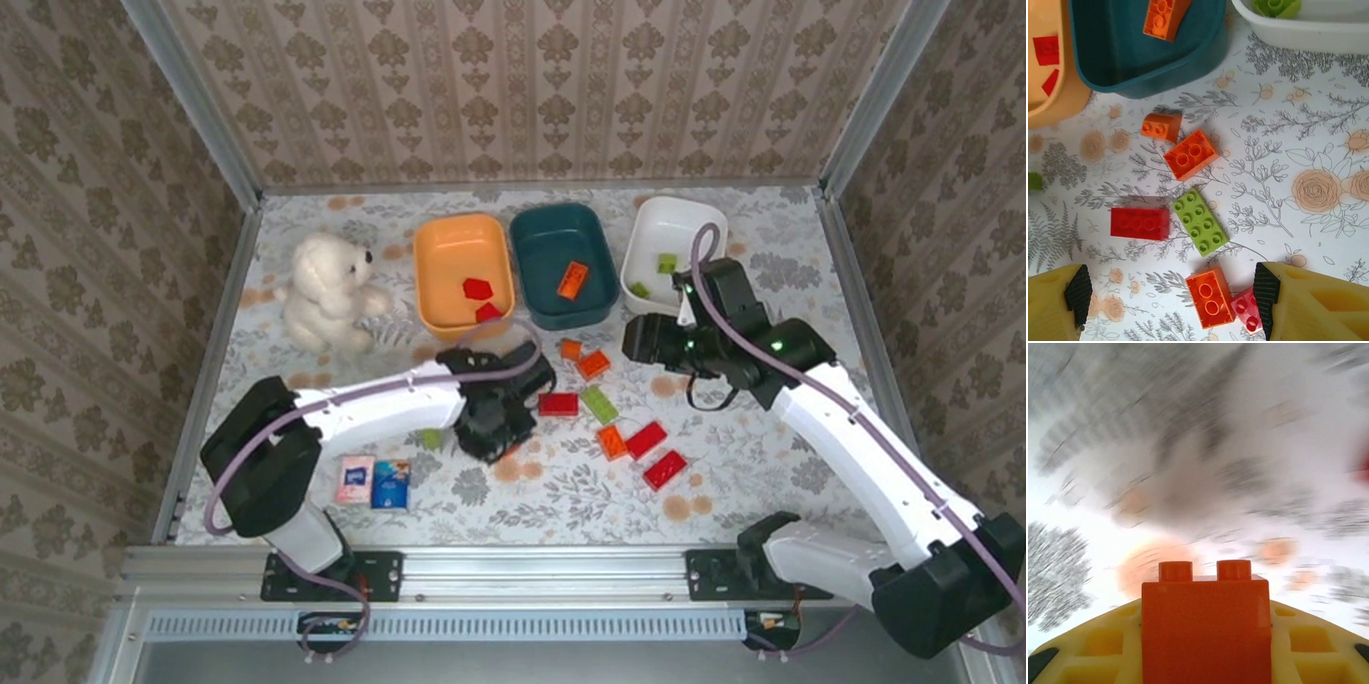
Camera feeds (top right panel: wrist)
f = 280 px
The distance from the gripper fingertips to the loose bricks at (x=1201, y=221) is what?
19.0 cm
